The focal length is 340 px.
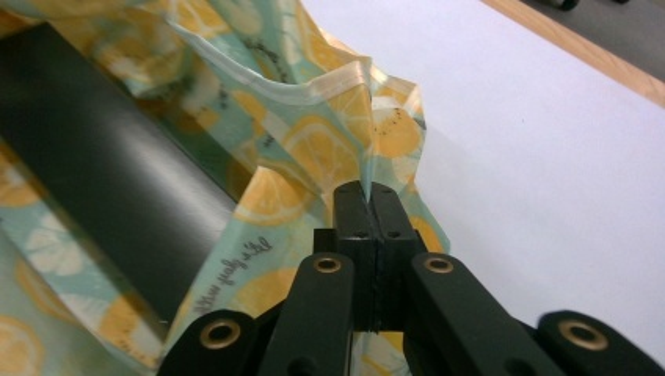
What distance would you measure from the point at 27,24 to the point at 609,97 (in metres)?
0.400

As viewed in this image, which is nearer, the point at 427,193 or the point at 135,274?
the point at 135,274

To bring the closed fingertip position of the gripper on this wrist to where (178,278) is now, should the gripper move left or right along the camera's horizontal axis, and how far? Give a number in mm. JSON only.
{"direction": "left", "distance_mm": 64}

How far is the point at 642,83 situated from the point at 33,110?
45.5cm

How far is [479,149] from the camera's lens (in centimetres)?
23.8

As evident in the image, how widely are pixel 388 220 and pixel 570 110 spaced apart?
26.5 cm

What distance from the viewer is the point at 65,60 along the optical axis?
15.8 cm

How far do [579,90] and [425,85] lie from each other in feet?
0.456

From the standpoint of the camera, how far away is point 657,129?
0.275 m

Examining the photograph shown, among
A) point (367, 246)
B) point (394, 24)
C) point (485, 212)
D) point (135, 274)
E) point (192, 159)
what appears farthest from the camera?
point (394, 24)

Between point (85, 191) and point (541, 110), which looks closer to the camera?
point (85, 191)

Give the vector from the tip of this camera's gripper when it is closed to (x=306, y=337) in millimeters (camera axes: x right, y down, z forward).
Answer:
(-13, 16, -61)

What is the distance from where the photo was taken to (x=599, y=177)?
241 mm

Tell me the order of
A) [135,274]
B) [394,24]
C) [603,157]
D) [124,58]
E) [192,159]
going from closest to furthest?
1. [135,274]
2. [192,159]
3. [124,58]
4. [603,157]
5. [394,24]

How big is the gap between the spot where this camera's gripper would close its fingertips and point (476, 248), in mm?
121

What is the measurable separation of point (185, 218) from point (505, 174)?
202 mm

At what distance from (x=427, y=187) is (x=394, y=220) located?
0.139 meters

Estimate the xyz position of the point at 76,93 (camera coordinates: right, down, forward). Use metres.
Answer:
(-0.114, -0.042, 0.150)

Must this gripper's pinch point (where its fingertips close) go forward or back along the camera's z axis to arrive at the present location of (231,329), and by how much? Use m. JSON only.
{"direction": "back", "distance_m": 0.053}

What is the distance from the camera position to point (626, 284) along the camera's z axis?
203 mm

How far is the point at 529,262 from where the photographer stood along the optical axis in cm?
20.1

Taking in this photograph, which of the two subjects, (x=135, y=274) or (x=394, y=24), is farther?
(x=394, y=24)

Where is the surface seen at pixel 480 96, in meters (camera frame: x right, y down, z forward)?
(0.116, -0.071, 0.264)

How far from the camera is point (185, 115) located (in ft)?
0.619

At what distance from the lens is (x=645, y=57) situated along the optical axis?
1369mm

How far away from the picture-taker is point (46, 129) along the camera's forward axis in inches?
5.53

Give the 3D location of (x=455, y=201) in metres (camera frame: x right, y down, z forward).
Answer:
(0.078, 0.009, 0.215)
